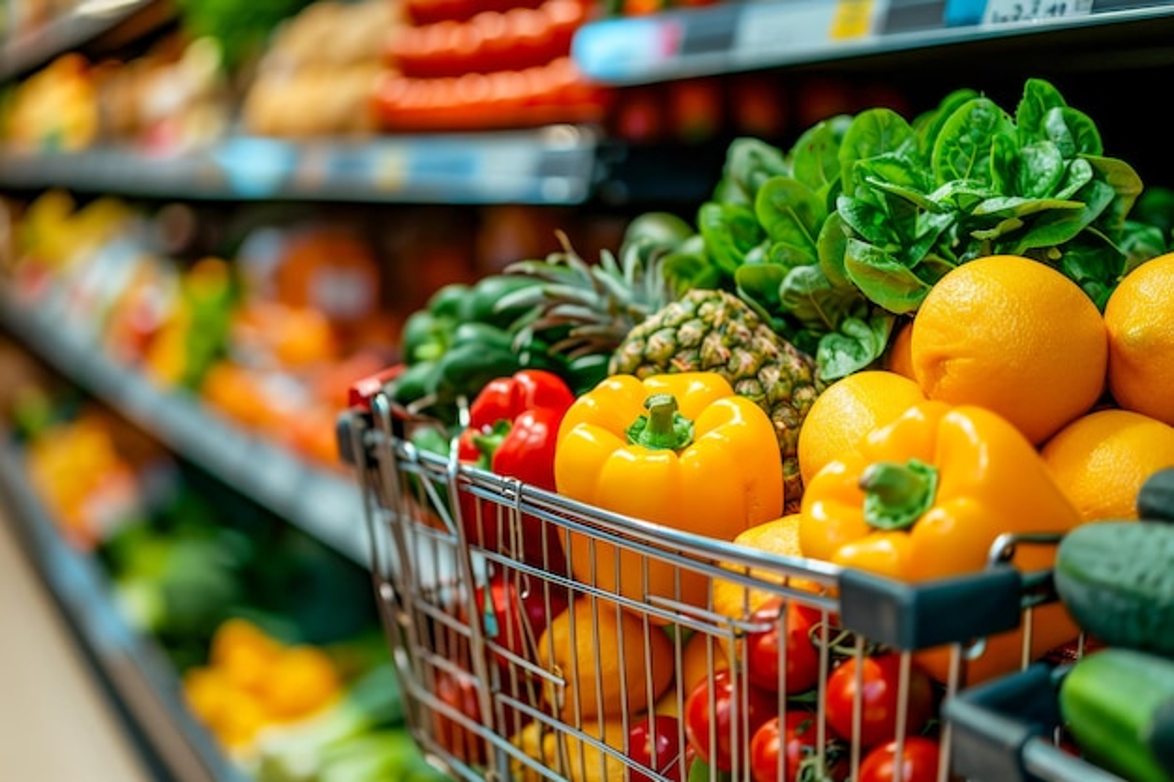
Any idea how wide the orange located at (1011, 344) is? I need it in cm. 7.9 cm
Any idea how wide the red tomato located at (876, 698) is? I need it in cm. 4.1 cm
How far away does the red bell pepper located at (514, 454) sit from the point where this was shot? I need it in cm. 85.0 cm
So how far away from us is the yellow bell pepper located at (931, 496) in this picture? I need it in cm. 67.4 cm
